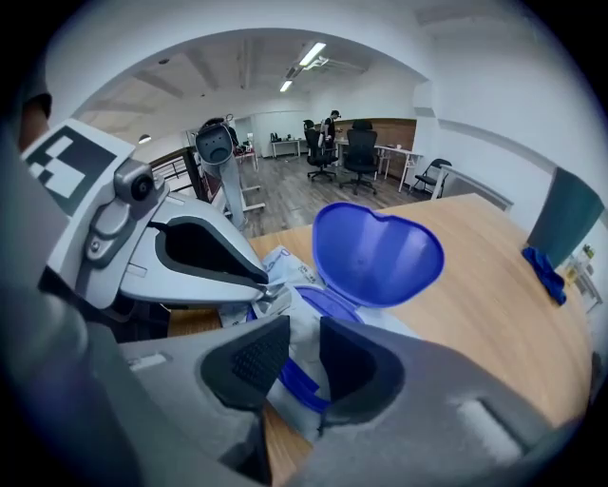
What's the range from the camera to point [300, 147]? Answer in a sentence.
Answer:
The camera sees point [300, 147] at a depth of 17.0 ft.
Point [422, 162] — depth? Answer in a sentence.
Answer:
The range from the camera to point [422, 162] is 6.8 ft.
How far does point [275, 244] lie from the point of view of this shot? Answer in a sentence.
Answer:
From where the picture was taken, point [275, 244] is about 0.7 ft away.
What depth does the camera see point [285, 215] at? Answer in a sentence.
Answer:
From where the picture was taken, point [285, 215] is about 5.8 ft away.
